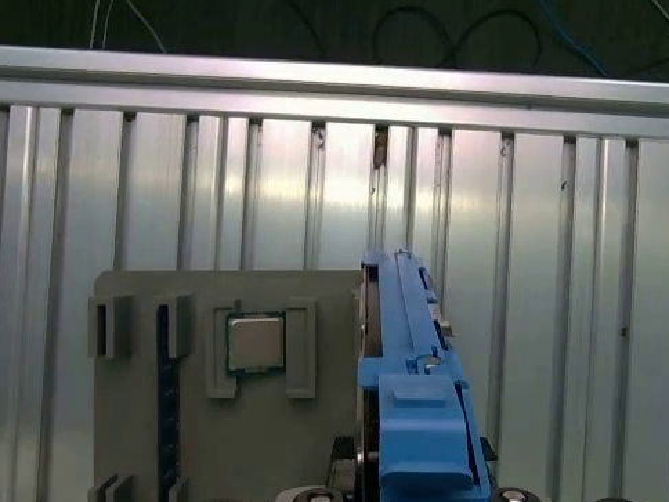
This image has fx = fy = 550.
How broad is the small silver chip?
~3.1 cm
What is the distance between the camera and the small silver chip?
~32.6 cm
